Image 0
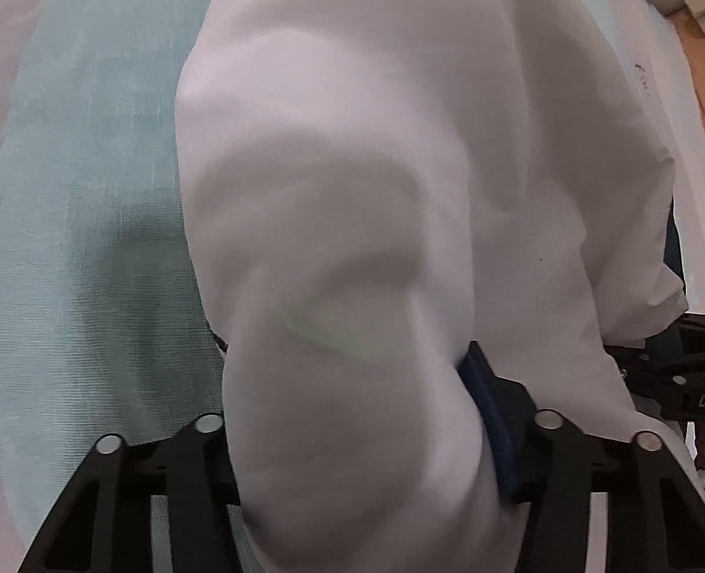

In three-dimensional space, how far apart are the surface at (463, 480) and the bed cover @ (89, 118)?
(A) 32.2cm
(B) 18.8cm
(B) 18.8cm
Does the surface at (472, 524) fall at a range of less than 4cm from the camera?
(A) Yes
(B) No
(B) No
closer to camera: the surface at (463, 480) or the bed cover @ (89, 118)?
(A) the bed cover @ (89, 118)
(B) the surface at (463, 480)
(B) the surface at (463, 480)
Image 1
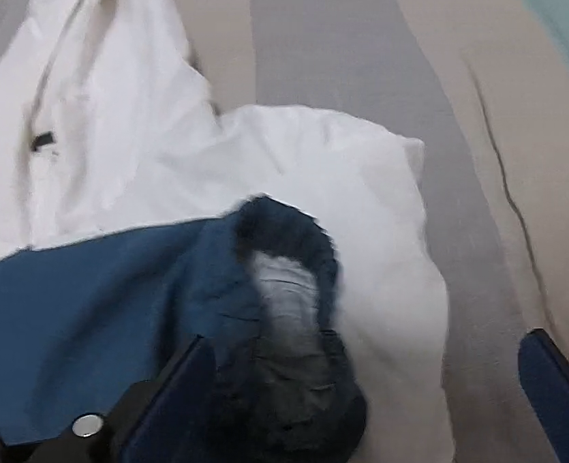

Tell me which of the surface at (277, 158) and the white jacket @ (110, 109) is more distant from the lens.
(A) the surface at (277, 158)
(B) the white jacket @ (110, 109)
(B) the white jacket @ (110, 109)
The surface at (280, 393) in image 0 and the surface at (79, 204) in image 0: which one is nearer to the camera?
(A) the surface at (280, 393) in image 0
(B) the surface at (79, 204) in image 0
(A) the surface at (280, 393) in image 0
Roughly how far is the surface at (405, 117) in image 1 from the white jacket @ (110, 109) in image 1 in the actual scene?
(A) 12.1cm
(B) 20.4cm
(B) 20.4cm
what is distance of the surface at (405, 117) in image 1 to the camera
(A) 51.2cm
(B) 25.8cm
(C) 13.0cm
(B) 25.8cm
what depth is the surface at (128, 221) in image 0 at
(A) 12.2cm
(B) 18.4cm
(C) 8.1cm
(A) 12.2cm
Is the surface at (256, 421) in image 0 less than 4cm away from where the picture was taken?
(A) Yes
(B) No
(B) No
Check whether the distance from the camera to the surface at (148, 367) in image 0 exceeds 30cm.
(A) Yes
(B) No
(B) No
